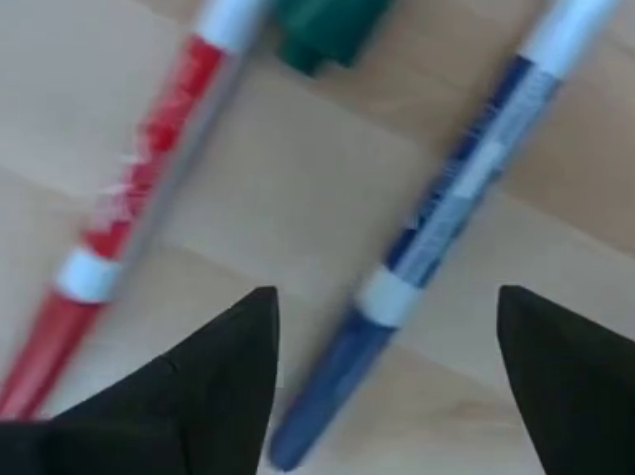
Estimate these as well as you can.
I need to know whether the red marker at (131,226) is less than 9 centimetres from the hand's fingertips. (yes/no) yes
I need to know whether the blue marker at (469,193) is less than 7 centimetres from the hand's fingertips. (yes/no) yes
